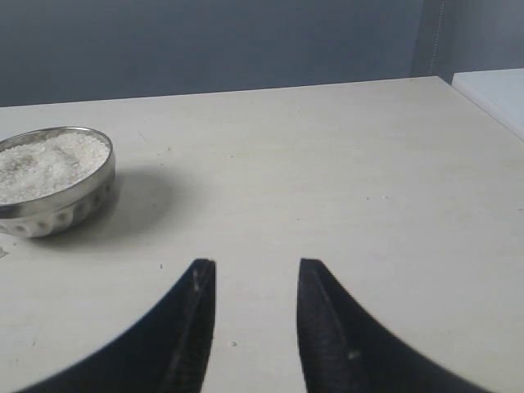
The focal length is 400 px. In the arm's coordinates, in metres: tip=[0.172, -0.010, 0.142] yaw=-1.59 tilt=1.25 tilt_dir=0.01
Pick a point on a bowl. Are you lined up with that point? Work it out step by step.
Bowl: pixel (51, 181)
Spot straight below the gripper: below the image
Error right in the image: about -0.198 m
Error up in the image: about 0.217 m
Image right, in the arm's axes = (cos(yaw), sin(yaw)) = (cos(-1.59), sin(-1.59)) = (-0.019, -1.000)
Image up, in the arm's axes = (-sin(yaw), cos(yaw)) = (1.000, -0.019)
Move = error right * image right + error up * image up = -0.198 * (-0.019, -1.000) + 0.217 * (1.000, -0.019) = (0.221, 0.194) m
New position = tip + move = (0.172, -0.010) + (0.221, 0.194) = (0.393, 0.184) m
Distance to move = sqrt(0.221^2 + 0.194^2) = 0.294 m
Lined up (within 0.02 m)? 0.294 >= 0.02, so no
